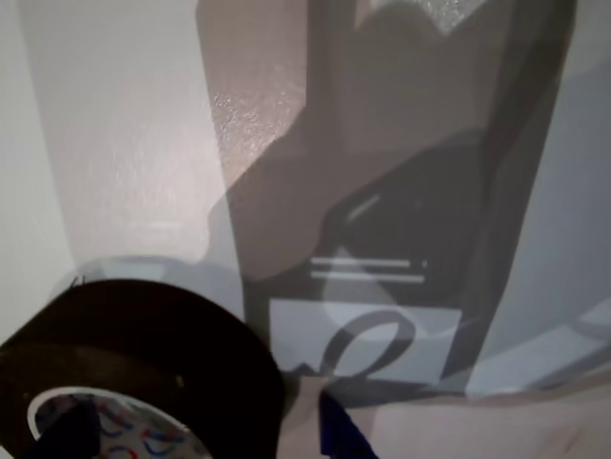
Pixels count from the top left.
### Depth to the point at (136, 181), please. Give it in centimetres.
I'd estimate 7.0 cm.

### Camera-to-point at (154, 189) range (centimetres)?
Around 7.1 cm.

### How far is the point at (460, 196) from me, looking through this camera (centimetres)?
I'd say 6.6 cm.

### The point at (356, 178) — depth (centimetres)?
I'd estimate 6.5 cm.

### What's the distance to the point at (443, 245) from the camera position (centimetres)?
The point at (443, 245) sits about 7.3 cm away.

### Any idea how far the point at (154, 189) is from the point at (305, 112) (centimetres)?
approx 5.0 cm

### Less than 14 cm from the camera: is that where the point at (129, 200) is? Answer yes or no.
Yes.

